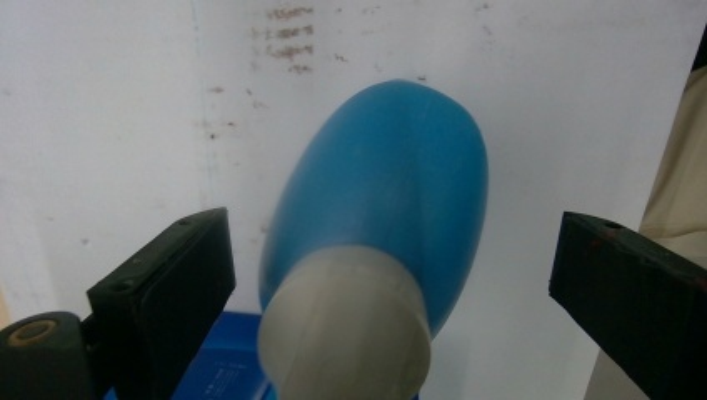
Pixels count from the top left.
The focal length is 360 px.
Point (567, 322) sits 11 inches from the camera.
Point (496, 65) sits 9 inches from the camera.
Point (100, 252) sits 12 inches from the camera.
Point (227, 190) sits 10 inches from the camera.
